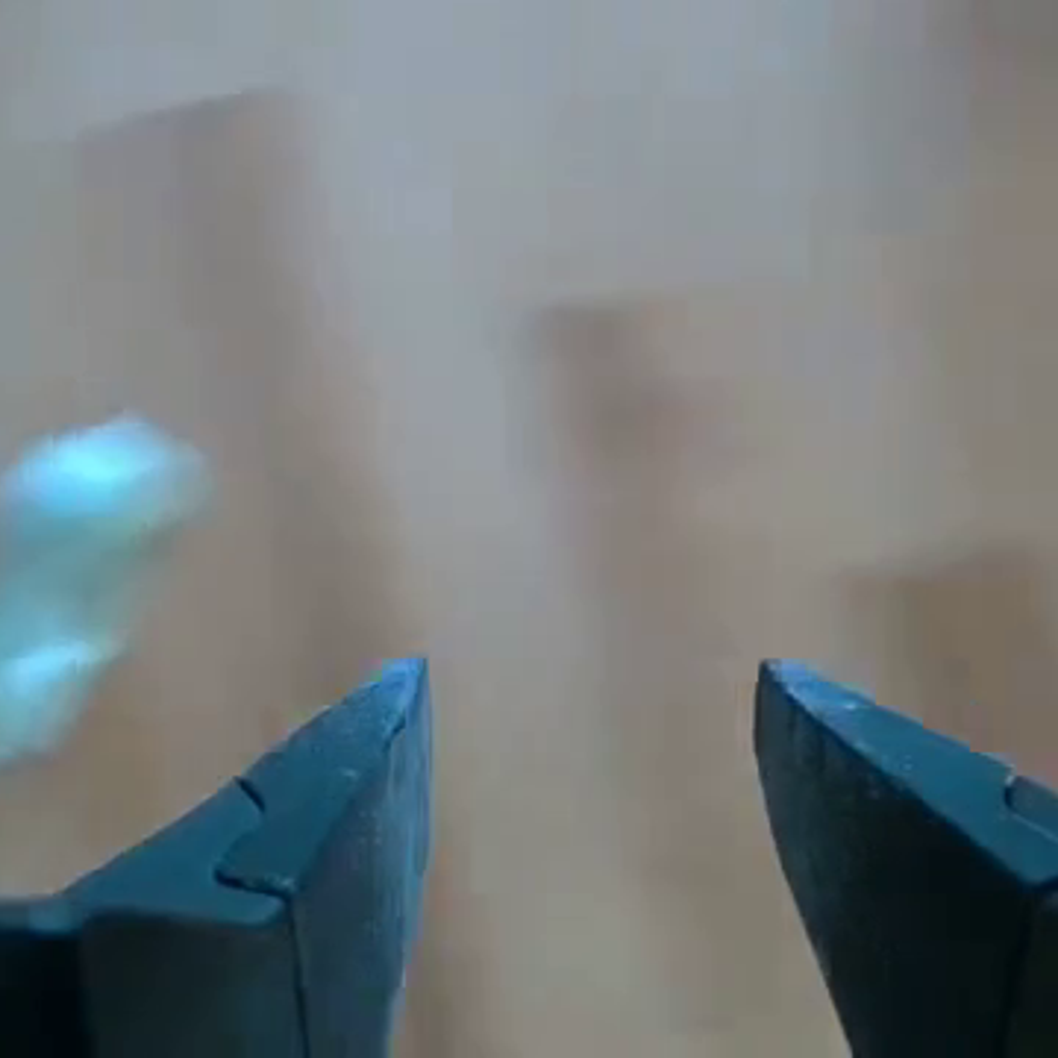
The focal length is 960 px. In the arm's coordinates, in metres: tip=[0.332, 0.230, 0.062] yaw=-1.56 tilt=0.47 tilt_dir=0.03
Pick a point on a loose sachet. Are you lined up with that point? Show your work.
Loose sachet: at (54, 574)
Where the gripper would land: (572, 672)
Offset right in the image ~ -0.096 m
Offset up in the image ~ 0.018 m
Image right, in the arm's axes = (cos(yaw), sin(yaw)) = (cos(-1.56), sin(-1.56)) = (0.011, -1.000)
Image up, in the arm's axes = (-sin(yaw), cos(yaw)) = (1.000, 0.011)
Move = offset right * image right + offset up * image up = -0.096 * (0.011, -1.000) + 0.018 * (1.000, 0.011) = (0.017, 0.096) m
New position = tip + move = (0.332, 0.230) + (0.017, 0.096) = (0.349, 0.326) m
Length of the move = sqrt(0.017**2 + 0.096**2) = 0.097 m
Lined up (within 0.02 m)? 0.097 >= 0.02, so no
